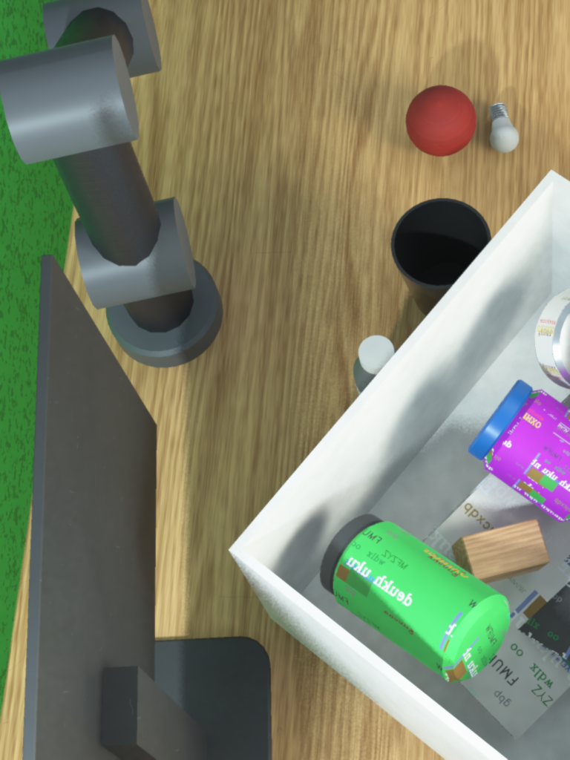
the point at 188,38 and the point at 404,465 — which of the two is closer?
the point at 404,465

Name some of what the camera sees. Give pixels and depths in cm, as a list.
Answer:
- block (502,551): 136.2 cm
- ball (441,120): 158.7 cm

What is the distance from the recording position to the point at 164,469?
5.139 feet

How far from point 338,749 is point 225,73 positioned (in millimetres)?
679

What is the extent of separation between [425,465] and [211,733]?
0.985 ft

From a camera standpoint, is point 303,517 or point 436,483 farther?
point 436,483

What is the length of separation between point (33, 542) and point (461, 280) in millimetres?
438

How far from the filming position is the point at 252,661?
148.0 cm

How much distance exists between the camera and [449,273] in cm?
159.4

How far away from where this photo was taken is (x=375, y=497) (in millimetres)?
1509

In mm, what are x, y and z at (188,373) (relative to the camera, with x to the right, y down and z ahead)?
(-89, -6, 1598)

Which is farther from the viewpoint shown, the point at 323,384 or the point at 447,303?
the point at 323,384

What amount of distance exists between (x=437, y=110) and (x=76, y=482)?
0.588 m

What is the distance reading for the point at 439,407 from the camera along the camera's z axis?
1.501 meters

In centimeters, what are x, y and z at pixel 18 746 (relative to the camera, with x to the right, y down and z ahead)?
(-23.2, 31.8, 149.1)

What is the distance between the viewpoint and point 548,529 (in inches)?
55.50

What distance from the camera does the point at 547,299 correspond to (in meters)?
1.572

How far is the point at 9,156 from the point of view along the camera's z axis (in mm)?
2029
